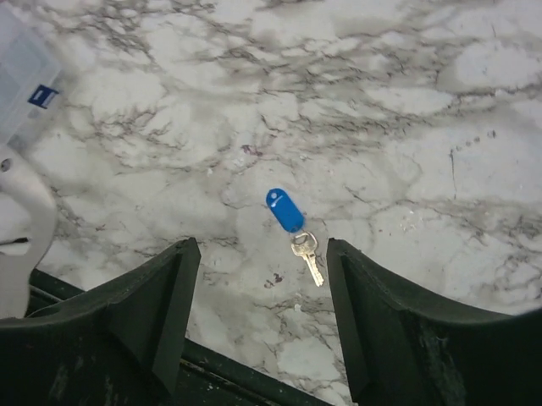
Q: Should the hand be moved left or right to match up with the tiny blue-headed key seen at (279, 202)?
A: right
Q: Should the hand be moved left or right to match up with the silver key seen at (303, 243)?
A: right
